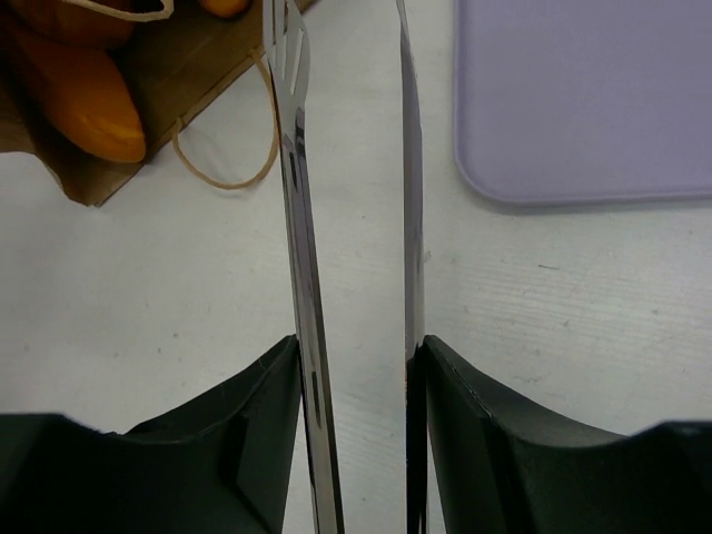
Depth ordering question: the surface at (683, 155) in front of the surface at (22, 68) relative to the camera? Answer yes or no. Yes
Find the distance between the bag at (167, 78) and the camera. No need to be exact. About 32 centimetres
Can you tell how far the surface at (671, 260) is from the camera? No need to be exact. About 21 centimetres
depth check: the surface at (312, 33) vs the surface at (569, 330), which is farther The surface at (312, 33)
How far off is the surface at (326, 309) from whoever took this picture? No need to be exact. About 26 centimetres
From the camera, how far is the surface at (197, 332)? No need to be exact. About 28 centimetres
